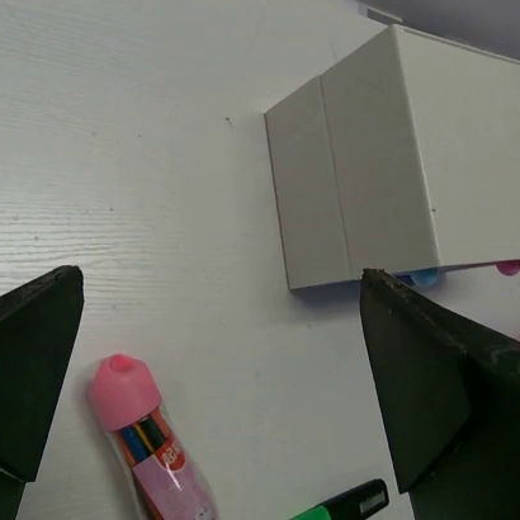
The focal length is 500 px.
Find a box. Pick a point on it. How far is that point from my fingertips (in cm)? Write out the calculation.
Where the fingertips would meet: pixel (218, 279), depth ≈ 14.9 cm
Box: pixel (436, 169), depth ≈ 33.8 cm
Forward = object depth − fingertip depth = 33.8 − 14.9 = 18.9 cm
Right of the fingertips ≈ 14.2 cm
Down from the fingertips ≈ -5.3 cm
Straight-line distance = √(forward² + right² + down²) = √(18.9² + 14.2² + (-5.3)²) = 24.2 cm
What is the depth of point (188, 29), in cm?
45.4
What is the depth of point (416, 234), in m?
0.34
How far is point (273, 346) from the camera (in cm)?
42.8
